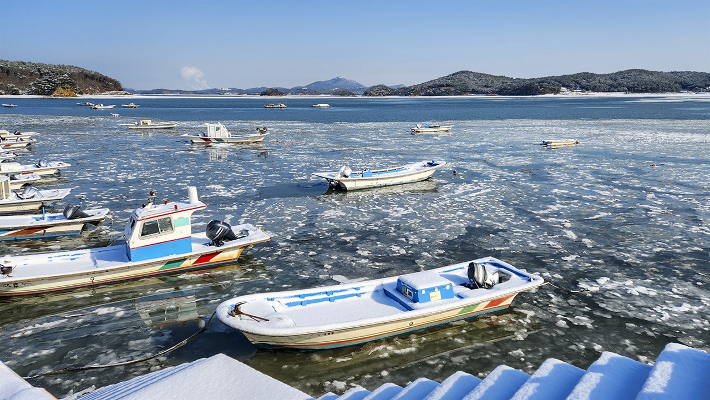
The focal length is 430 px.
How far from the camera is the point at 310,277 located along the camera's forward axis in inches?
546

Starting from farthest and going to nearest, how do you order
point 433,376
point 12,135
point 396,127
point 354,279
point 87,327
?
point 396,127 > point 12,135 > point 354,279 > point 87,327 > point 433,376

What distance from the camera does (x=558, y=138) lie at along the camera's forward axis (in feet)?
162

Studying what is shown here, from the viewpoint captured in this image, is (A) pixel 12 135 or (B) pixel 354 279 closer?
(B) pixel 354 279

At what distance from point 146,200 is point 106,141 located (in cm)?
3062

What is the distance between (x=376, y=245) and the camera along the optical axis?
54.3 ft

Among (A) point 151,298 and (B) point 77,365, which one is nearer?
(B) point 77,365

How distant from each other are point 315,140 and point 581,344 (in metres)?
42.0

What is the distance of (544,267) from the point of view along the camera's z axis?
567 inches

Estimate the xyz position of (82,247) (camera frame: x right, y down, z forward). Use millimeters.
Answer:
(-10368, 1814, 16453)

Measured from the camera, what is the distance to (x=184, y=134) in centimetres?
5631

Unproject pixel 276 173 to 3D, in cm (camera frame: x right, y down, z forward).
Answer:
(-549, -186, 3028)

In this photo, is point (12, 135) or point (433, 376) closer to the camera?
point (433, 376)

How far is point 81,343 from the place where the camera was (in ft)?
34.2

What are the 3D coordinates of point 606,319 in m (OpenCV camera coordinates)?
(6.58, 3.12, 11.31)

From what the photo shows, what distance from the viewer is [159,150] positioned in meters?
40.8

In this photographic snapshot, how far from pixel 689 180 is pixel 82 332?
31948 mm

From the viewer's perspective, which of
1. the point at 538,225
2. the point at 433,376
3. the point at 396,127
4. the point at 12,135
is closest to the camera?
the point at 433,376

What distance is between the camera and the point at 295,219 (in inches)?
785

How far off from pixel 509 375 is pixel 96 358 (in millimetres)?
9139

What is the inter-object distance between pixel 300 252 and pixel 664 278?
1189 centimetres

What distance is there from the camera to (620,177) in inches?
1099

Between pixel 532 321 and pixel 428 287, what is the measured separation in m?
3.05
